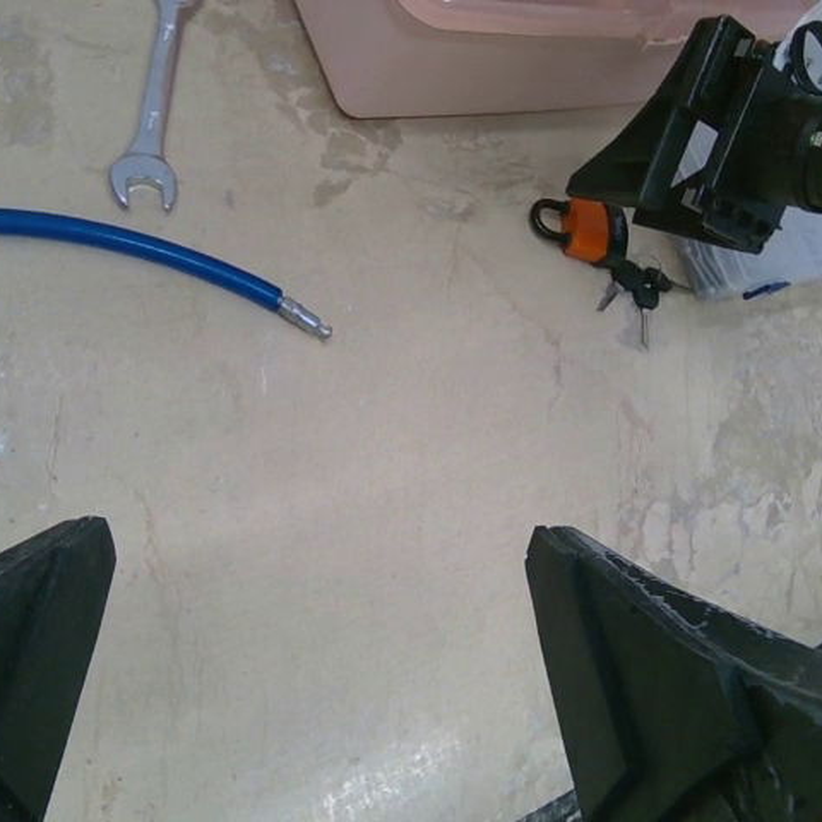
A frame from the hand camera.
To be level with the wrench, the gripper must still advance 27.9 centimeters.
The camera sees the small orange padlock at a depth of 51.0 centimeters.
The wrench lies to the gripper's left.
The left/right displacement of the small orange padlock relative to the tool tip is 17.1 centimeters to the right.
